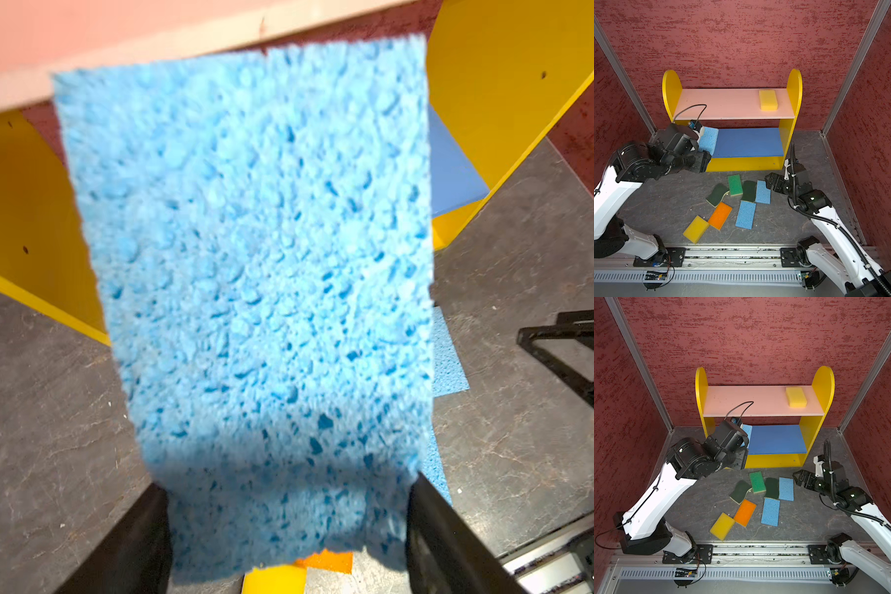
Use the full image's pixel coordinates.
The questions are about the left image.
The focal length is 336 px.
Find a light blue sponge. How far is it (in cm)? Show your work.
Position in the image: (254, 246)
Edges: (237, 53), (288, 562)
Size in the image = √((288 - 237)² + (562 - 53)²) = 512 px
True size ≈ 11.3 cm
Distance from the camera = focal length × true size / size in the image = 336 × 11.3 / 512 = 7.4 cm
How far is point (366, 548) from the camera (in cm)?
8.8
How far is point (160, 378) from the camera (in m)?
0.078
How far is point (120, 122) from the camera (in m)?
0.065
